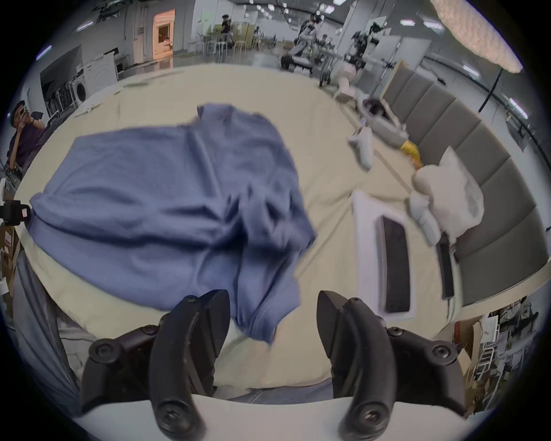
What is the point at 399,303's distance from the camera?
0.175 m

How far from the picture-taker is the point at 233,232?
0.170m

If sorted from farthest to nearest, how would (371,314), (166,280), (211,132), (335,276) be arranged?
(211,132), (335,276), (166,280), (371,314)

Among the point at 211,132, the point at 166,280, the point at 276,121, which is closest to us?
the point at 166,280

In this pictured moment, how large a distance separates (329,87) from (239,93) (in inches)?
20.84

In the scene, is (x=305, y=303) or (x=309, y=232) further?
(x=309, y=232)

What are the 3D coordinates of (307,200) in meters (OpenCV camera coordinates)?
(0.046, -0.030, 0.232)

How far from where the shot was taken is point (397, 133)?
38.1cm

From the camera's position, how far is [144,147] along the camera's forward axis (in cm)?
21.3

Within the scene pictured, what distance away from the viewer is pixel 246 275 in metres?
0.152

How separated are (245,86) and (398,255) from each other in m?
0.602

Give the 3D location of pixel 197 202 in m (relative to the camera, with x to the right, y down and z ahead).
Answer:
(-0.092, -0.021, 0.176)

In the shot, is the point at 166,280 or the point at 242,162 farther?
the point at 242,162

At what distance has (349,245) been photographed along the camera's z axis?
212 millimetres

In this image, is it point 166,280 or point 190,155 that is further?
point 190,155

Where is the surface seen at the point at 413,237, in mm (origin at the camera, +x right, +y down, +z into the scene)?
(289, 34, 259)

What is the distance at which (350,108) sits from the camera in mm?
518

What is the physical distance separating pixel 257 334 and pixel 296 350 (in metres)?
0.051

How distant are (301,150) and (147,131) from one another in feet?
1.055

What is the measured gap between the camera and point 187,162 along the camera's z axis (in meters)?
0.213

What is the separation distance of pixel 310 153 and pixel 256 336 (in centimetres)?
29.8

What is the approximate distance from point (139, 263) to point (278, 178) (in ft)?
0.687

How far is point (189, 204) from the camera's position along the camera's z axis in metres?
0.173
